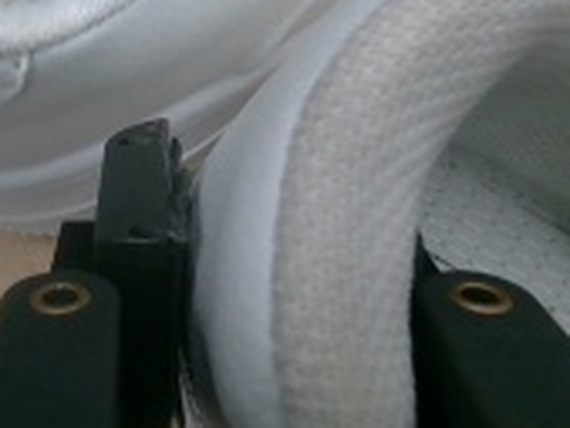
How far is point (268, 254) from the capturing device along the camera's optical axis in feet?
0.209

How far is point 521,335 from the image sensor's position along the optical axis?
0.237 ft

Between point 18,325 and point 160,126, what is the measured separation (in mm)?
40

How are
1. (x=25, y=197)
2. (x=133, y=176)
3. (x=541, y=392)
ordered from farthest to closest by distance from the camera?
(x=25, y=197), (x=133, y=176), (x=541, y=392)

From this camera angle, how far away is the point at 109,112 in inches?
3.78

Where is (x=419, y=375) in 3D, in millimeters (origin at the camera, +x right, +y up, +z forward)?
(12, -15, 73)

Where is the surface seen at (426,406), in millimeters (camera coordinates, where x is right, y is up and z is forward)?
(12, -17, 70)

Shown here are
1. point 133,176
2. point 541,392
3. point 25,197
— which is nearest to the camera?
point 541,392

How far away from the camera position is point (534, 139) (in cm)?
10.4

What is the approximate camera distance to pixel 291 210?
0.063 m

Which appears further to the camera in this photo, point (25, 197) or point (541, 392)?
point (25, 197)

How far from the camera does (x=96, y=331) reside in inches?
2.56

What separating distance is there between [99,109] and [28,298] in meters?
0.034

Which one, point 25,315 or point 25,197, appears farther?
point 25,197

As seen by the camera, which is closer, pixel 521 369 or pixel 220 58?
pixel 521 369

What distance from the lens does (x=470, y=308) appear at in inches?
2.95

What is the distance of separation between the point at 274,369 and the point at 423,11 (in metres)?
0.033

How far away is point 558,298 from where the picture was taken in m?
0.135

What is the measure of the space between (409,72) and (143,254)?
0.106 ft

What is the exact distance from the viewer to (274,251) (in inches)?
2.49

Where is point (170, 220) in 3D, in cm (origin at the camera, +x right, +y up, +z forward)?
(-1.3, -0.1, 8.0)

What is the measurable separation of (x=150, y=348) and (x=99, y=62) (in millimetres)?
42

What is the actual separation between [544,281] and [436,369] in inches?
2.88
